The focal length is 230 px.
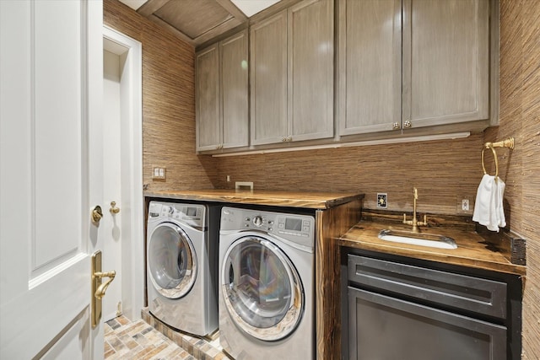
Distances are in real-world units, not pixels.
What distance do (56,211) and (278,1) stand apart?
2109 millimetres

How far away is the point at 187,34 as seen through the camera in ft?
7.66

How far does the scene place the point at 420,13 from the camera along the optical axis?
4.50ft

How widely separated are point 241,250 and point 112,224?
135 cm

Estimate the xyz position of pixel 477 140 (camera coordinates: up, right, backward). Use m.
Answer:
(0.27, 1.40, -1.55)

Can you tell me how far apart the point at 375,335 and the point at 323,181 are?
122cm

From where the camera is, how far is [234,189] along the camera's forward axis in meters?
2.71

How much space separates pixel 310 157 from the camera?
2209mm

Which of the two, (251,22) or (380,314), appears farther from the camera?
(251,22)

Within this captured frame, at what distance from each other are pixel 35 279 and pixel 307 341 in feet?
3.93

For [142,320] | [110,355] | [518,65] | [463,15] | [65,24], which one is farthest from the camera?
[142,320]

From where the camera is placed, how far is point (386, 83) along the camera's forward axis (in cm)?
149

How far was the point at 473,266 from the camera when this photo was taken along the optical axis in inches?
39.8

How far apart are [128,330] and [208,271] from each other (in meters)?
0.97

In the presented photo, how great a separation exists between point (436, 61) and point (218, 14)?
5.80ft

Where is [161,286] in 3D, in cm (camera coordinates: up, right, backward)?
(-88, -90, -191)

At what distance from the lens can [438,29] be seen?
1336mm

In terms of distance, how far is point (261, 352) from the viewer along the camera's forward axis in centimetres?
138

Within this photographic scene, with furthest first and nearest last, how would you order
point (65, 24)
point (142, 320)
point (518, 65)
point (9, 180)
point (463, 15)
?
point (142, 320) > point (463, 15) > point (518, 65) > point (65, 24) > point (9, 180)

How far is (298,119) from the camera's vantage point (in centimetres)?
185

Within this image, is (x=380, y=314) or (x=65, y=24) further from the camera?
(x=380, y=314)

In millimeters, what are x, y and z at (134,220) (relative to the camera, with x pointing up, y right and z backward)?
(-360, -1205, -2045)
